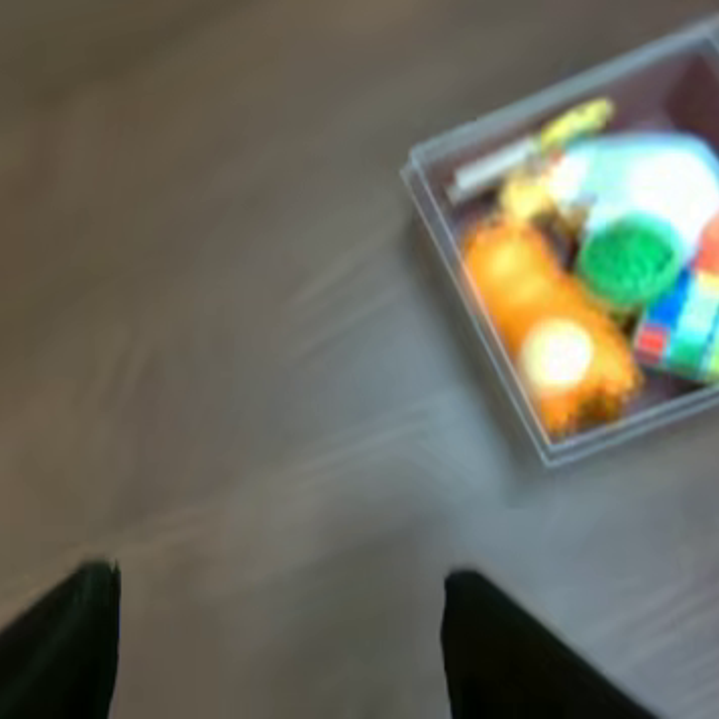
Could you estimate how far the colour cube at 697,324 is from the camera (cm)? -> 37.4 centimeters
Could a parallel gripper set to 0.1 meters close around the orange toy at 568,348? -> Yes
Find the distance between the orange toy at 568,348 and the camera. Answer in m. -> 0.376 meters
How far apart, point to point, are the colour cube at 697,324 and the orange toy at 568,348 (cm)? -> 7.5 centimeters
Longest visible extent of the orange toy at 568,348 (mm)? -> 136 millimeters
